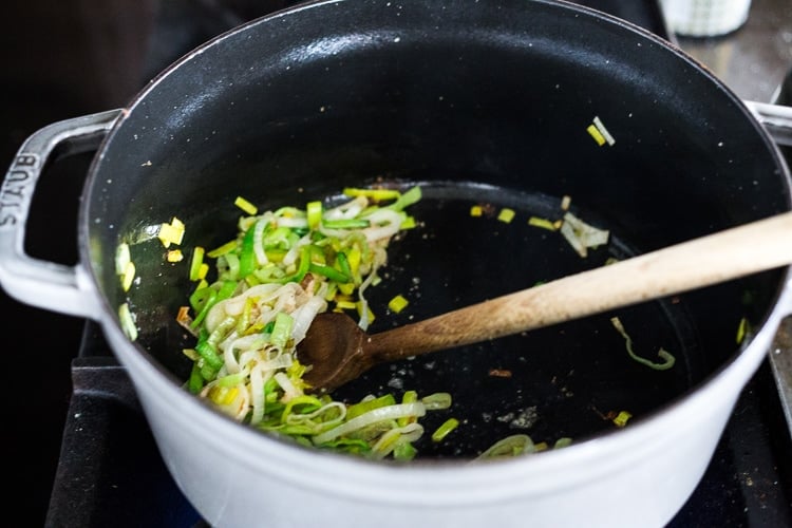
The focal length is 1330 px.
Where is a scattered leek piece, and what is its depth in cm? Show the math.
Location: (641, 360)
Edge pixels: (610, 321), (670, 368)
Apparent size = sqrt((670 - 610)^2 + (368 - 321)^2) = 76 px
Actual size: about 2.7 cm
Depth = focal length * actual size / apparent size = 1330 * 2.7 / 76 = 47.3 cm
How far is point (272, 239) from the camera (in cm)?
50.3
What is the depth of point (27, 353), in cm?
62.3
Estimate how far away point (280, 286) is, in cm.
48.4
